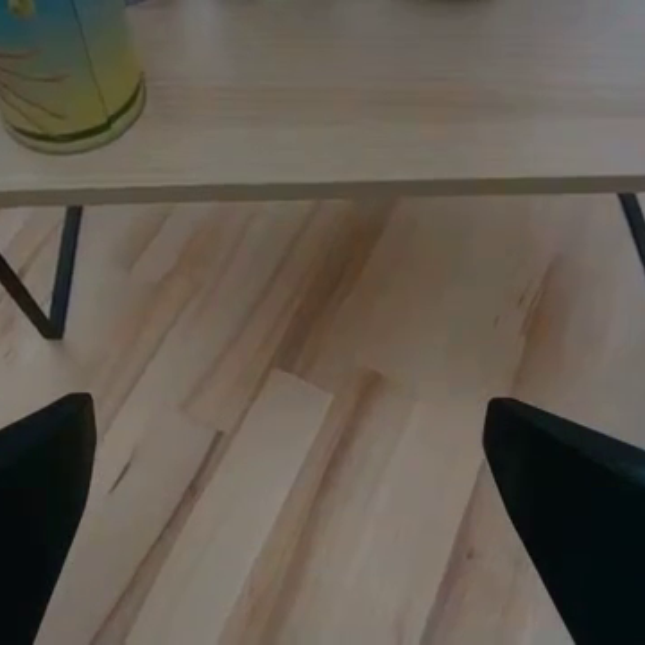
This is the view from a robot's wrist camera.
Question: What would it take, sideways and vertically, for the arm to point at the teal-sided can?
Answer: 3.3 inches to the left; 3.2 inches up

Question: How far forward of the tool tip is the teal-sided can, along the tool axis?
Answer: approx. 5.3 inches

